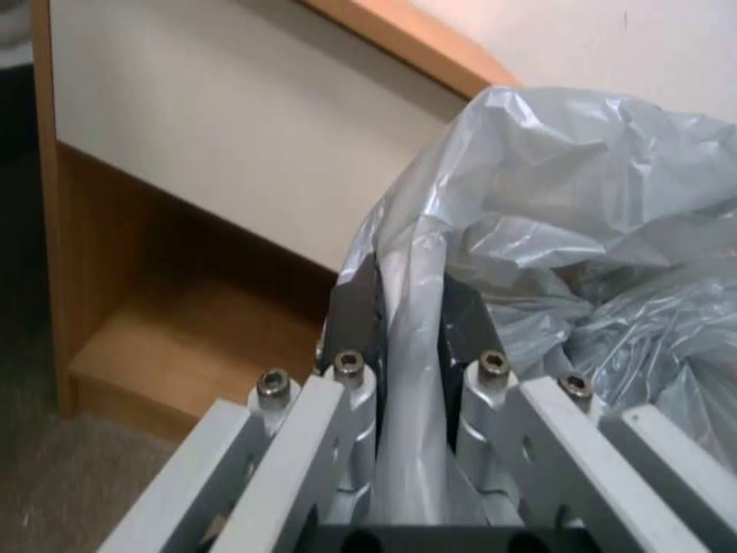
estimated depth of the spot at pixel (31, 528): 37.1 cm
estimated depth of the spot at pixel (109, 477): 42.4 cm
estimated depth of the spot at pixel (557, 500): 7.1 cm
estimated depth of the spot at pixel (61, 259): 34.7 cm
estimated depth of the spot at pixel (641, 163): 13.8 cm
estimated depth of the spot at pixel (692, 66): 53.8 cm
